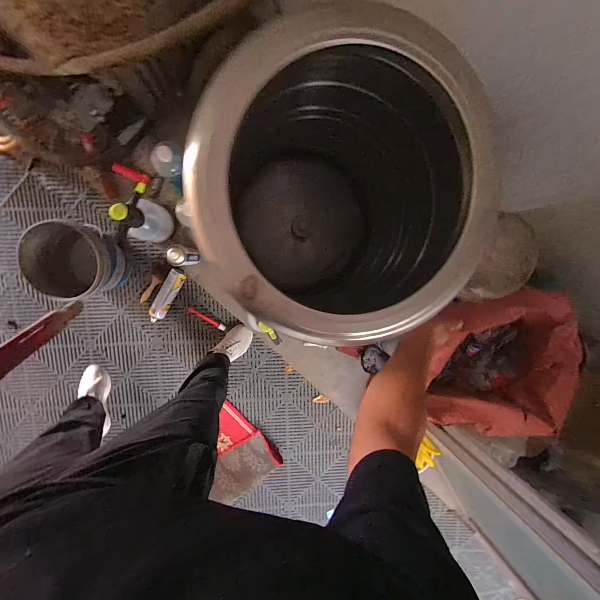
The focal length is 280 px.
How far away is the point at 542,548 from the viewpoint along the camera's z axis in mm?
634

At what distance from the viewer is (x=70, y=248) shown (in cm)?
100.3

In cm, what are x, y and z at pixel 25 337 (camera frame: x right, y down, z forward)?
(-39.1, 5.4, 38.4)

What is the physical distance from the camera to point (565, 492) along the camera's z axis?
3.761ft

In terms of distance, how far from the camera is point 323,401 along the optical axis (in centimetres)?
128.0

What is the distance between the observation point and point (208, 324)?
1213mm

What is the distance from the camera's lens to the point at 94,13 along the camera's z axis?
59.8cm

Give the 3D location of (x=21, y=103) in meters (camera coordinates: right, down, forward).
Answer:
(-0.776, -0.544, 0.775)

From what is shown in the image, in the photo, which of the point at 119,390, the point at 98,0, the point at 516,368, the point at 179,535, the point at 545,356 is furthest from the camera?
the point at 119,390

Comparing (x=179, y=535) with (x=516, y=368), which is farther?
(x=516, y=368)

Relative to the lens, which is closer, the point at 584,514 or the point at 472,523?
the point at 584,514

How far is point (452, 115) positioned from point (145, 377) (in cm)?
133.4

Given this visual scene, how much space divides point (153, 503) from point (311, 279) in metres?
0.75

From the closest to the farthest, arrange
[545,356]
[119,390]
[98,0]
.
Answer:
1. [98,0]
2. [545,356]
3. [119,390]

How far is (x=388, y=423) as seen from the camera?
42.5 centimetres

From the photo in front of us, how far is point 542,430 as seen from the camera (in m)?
0.87

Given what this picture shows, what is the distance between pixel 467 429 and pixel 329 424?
0.56 metres

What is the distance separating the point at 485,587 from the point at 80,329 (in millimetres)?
2211

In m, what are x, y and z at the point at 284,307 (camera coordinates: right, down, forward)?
(-0.026, 0.012, 0.447)

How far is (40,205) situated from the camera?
3.580ft

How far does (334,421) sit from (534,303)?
0.86m

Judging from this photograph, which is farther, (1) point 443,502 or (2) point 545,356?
(1) point 443,502

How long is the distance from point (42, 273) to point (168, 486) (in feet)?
3.04
